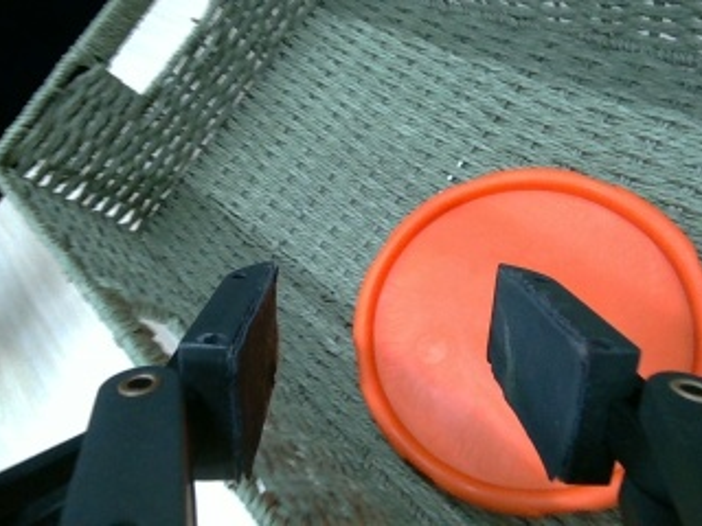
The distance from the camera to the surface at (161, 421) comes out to 0.060 meters.
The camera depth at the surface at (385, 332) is 0.233 meters.
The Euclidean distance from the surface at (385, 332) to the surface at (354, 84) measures 0.180 meters.
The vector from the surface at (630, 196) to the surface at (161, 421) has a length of 0.210 meters.
